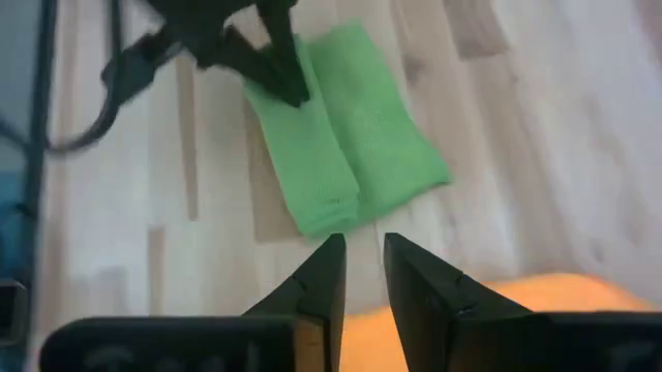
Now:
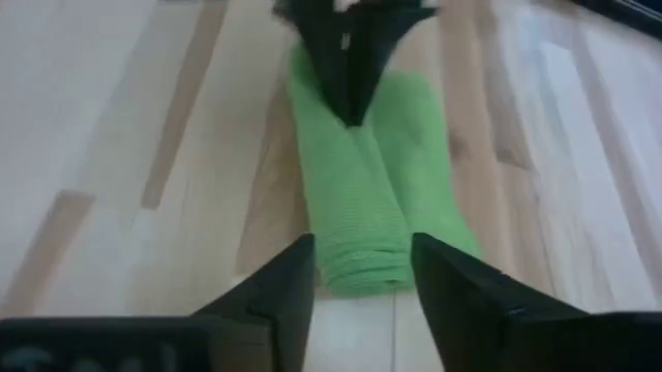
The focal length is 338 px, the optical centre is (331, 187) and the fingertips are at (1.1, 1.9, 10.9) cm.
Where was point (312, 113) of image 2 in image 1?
[266, 110]
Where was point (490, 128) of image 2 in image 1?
[450, 29]
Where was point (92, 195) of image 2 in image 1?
[163, 225]
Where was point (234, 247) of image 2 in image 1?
[251, 229]
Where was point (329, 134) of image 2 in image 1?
[284, 120]
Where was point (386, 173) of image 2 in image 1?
[333, 133]
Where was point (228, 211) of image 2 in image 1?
[240, 205]
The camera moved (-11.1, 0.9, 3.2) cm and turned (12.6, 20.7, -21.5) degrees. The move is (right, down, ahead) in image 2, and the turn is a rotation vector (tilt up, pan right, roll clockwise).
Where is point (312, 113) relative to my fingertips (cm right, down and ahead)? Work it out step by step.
Match in image 1: (266, 110)
Lens distortion: small
Without the rotation = (266, 110) rotated by (-12.6, -20.7, 21.5) degrees = (155, 135)
Disparity in x = 155 - 312 = -157 px
Pixels from centre = 155 - 331 = -176 px
Depth = (focal length * move right - pixels from centre * move ahead) / disparity = (338 * (-11.1) - (-176) * 3.2) / (-157) = (-3751.8 - (-563.2)) / (-157) = -3188.6 / (-157) = 20.3 cm
Right of the camera = (x - centre x) * depth / focal length = (312 - 331) * 20.3 / 338 = -1.1 cm
Down from the camera = (y - centre y) * depth / focal length = (113 - 187) * 20.3 / 338 = -4.4 cm
Offset = (right, down, depth) - fingertips = (-1.1, -4.4, 20.3) - (1.1, 1.9, 10.9) = (-2.2, -6.3, 9.4) cm
Between the fingers? no
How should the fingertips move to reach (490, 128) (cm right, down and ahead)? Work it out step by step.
Match in image 1: (450, 29)
Lens distortion: small
Without the rotation = (450, 29) rotated by (-12.6, -20.7, 21.5) degrees = (352, 145)
Disparity in x = 352 - 490 = -138 px
Pixels from centre = 352 - 331 = 21 px
Depth = (focal length * move right - pixels from centre * move ahead) / disparity = (338 * (-11.1) - 21 * 3.2) / (-138) = (-3751.8 - 67.2) / (-138) = -3819 / (-138) = 27.7 cm
Right of the camera = (x - centre x) * depth / focal length = (490 - 331) * 27.7 / 338 = 13.0 cm
Down from the camera = (y - centre y) * depth / focal length = (128 - 187) * 27.7 / 338 = -4.8 cm
Offset = (right, down, depth) - fingertips = (13.0, -4.8, 27.7) - (1.1, 1.9, 10.9) = (11.9, -6.7, 16.8) cm
Between the fingers? no
